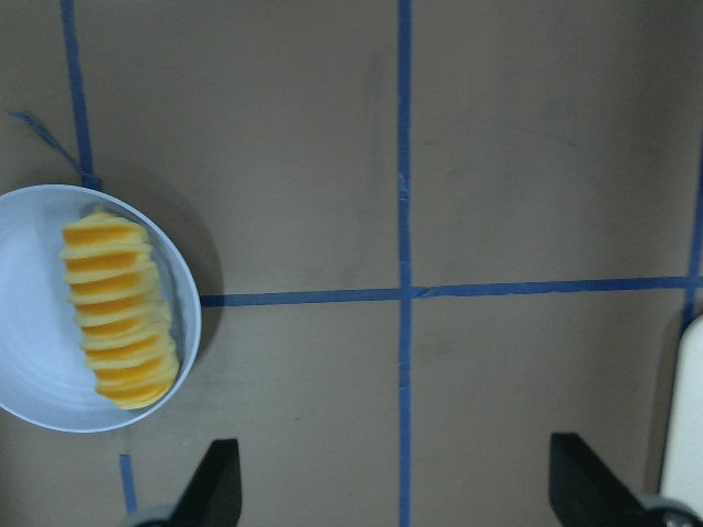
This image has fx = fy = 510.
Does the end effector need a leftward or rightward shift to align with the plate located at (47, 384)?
Should be left.
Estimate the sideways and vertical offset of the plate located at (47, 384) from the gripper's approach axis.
Go 27.1 centimetres left and 7.4 centimetres down.
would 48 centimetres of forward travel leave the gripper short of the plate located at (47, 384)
no
